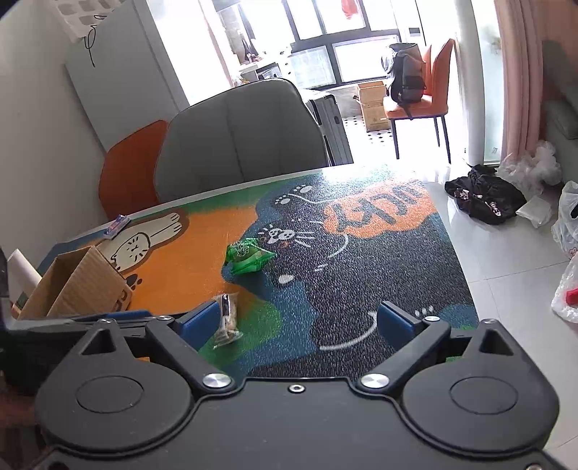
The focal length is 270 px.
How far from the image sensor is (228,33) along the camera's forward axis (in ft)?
7.163

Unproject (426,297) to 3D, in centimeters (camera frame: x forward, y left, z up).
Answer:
(21.8, -11.6, -5.2)

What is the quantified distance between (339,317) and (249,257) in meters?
0.116

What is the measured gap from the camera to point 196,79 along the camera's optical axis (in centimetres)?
85.6

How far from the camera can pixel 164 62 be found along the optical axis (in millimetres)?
704

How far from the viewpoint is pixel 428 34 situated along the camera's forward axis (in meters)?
1.428

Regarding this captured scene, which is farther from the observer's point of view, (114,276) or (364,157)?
(364,157)

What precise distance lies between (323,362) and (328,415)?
0.171 metres

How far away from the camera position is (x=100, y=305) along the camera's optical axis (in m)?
0.267

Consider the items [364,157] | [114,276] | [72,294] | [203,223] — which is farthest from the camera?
[364,157]

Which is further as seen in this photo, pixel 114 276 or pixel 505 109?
pixel 505 109

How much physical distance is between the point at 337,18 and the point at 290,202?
2889 millimetres

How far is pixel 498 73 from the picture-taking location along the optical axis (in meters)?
1.008

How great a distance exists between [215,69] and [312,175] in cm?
94.6

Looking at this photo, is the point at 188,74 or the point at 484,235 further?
the point at 484,235

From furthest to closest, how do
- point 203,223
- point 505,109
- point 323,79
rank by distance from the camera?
1. point 323,79
2. point 505,109
3. point 203,223

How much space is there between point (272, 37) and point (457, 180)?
94.68 inches

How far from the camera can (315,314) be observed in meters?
0.242

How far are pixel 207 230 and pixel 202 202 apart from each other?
4.28 inches

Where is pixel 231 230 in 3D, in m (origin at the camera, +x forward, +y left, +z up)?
(0.387, 0.096, 0.013)

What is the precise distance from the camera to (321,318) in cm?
23.7

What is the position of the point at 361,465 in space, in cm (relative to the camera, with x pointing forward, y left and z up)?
(3.3, -1.1, -3.8)

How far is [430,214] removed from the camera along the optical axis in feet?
0.960
